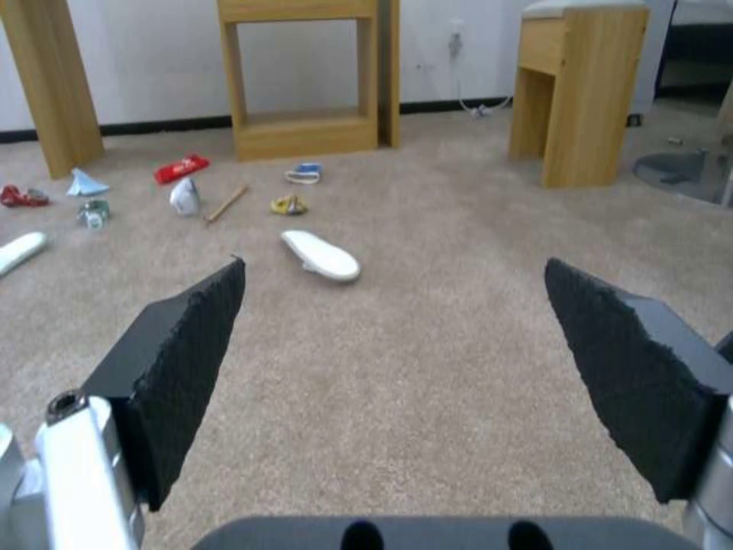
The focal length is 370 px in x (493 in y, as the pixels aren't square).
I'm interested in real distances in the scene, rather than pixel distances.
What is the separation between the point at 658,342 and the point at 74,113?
77.99 inches

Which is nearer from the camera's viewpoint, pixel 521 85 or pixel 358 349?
pixel 358 349

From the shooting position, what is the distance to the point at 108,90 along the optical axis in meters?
1.875

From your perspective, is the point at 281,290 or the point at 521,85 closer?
the point at 281,290

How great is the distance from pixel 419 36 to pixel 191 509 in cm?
211.4

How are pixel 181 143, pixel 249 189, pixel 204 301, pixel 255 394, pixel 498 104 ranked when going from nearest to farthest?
pixel 204 301, pixel 255 394, pixel 249 189, pixel 181 143, pixel 498 104

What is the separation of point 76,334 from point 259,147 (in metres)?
0.935

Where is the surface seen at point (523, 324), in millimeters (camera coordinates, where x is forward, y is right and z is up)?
(653, 284, -71)

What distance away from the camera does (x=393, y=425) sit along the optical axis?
0.499 meters

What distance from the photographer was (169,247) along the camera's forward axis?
0.923 meters

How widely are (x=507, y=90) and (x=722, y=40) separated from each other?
121.6cm

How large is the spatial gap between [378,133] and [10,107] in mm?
1841

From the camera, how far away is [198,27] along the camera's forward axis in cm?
186.6

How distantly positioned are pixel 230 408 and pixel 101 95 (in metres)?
1.973

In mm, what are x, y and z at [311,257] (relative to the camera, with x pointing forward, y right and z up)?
(789, -118, 25)

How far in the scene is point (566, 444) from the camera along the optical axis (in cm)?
46.8

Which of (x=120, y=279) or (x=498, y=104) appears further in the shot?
(x=498, y=104)

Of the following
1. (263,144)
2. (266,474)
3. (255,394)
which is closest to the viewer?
(266,474)

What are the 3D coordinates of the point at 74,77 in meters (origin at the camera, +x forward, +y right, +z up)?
(1.522, -1.231, 0.616)

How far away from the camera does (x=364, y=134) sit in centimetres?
153.2

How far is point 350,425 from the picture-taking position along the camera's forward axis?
501mm

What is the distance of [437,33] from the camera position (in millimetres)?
2077

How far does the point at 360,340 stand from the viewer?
0.633 metres
